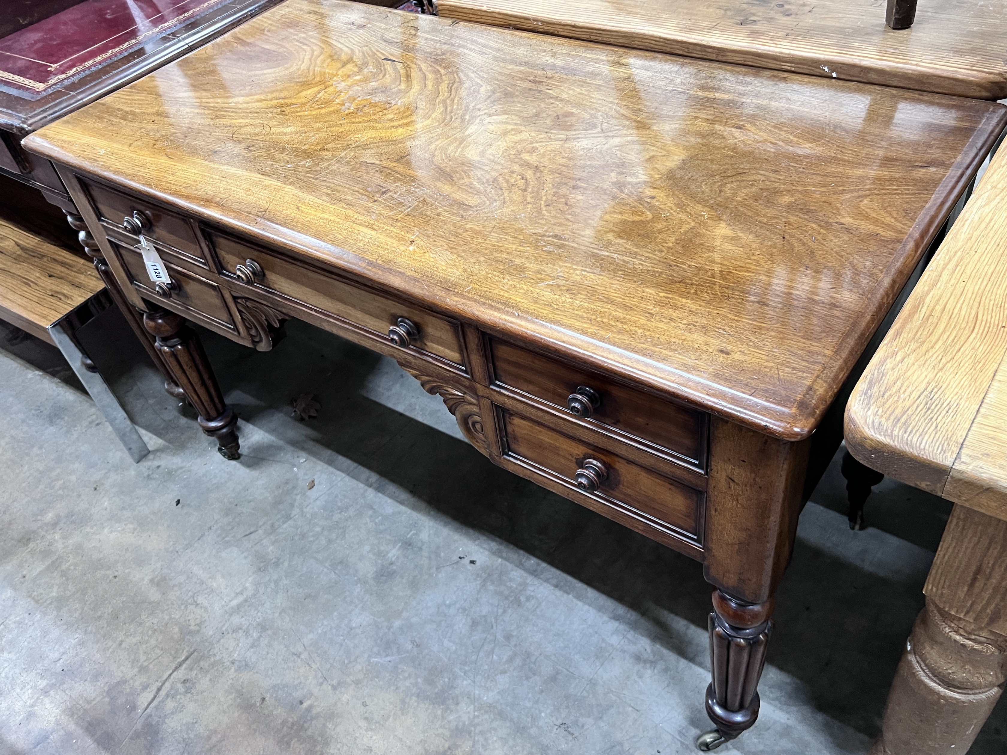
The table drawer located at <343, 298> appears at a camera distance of 1.83 m.
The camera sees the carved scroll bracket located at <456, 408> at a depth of 1.85 m.
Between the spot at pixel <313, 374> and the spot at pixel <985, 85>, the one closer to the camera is the spot at pixel <985, 85>.
